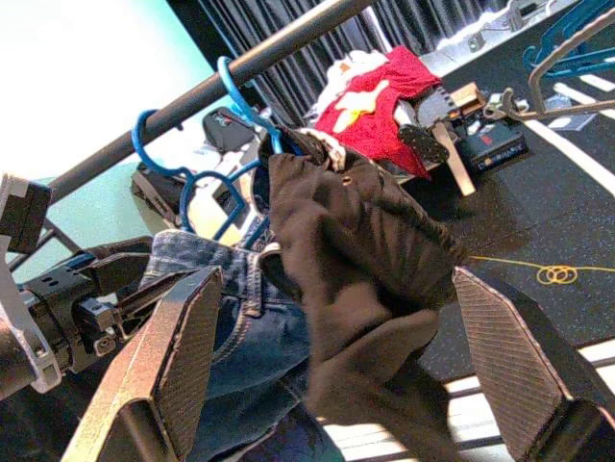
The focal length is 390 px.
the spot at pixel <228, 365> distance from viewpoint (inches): 12
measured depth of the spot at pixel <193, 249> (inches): 12
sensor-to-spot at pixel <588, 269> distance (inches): 40
